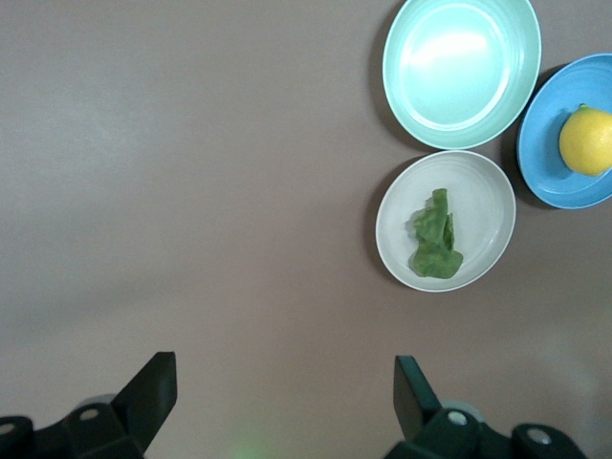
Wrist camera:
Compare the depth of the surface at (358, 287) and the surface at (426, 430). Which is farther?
surface at (358, 287)

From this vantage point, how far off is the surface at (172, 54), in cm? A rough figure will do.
42

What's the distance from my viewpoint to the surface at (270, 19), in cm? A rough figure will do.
42

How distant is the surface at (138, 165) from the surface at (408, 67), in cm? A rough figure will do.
35

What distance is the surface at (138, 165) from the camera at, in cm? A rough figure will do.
45

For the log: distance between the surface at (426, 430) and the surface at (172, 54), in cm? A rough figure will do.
45

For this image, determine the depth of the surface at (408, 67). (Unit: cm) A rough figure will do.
45

